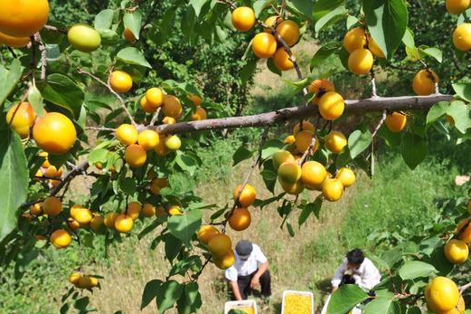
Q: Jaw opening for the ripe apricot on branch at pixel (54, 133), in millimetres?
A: about 45 mm
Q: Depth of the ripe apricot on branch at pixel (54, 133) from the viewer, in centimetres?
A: about 60.0 cm
